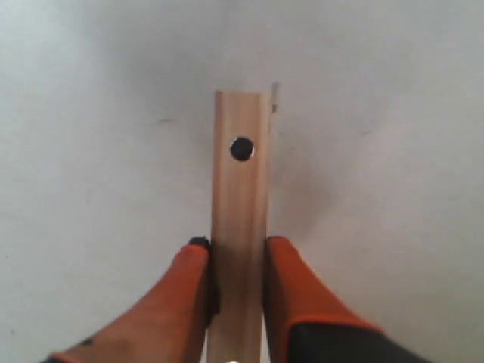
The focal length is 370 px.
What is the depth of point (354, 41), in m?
0.145
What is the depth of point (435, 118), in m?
0.148
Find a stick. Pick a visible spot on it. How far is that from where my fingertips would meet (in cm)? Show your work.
Where the fingertips would meet: pixel (239, 264), depth ≈ 12.0 cm
Stick: pixel (243, 113), depth ≈ 10.1 cm
Ahead = object depth - fingertip depth = 10.1 - 12.0 = -1.9 cm
Right of the fingertips ≈ 0.1 cm
Down from the fingertips ≈ -4.6 cm
Straight-line distance = √(ahead² + right² + down²) = √((-1.9)² + 0.1² + (-4.6)²) = 5.0 cm
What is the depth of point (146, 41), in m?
0.153
